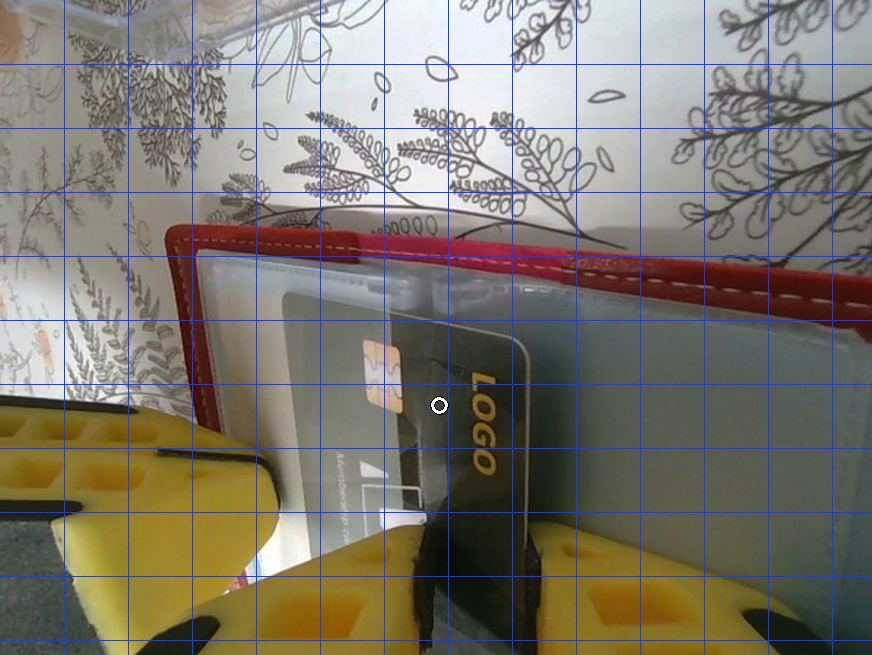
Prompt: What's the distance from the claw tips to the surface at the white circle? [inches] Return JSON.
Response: {"result_in": 1.0}

